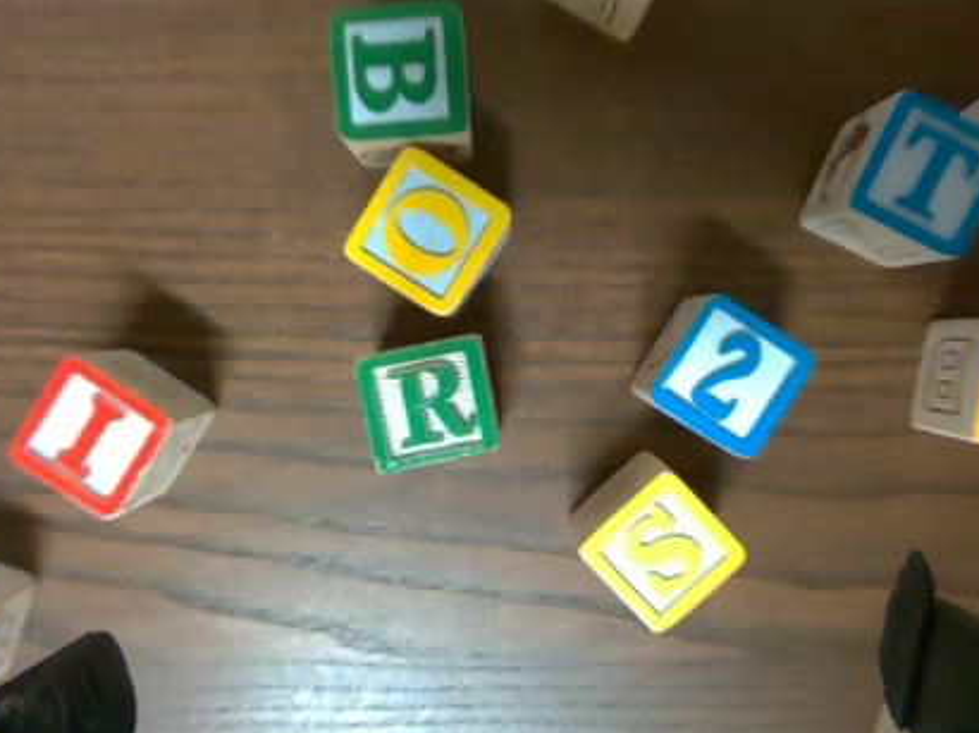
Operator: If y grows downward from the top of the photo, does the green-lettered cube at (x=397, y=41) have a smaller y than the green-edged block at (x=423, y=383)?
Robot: yes
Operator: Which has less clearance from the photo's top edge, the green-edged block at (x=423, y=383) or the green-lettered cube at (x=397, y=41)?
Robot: the green-lettered cube
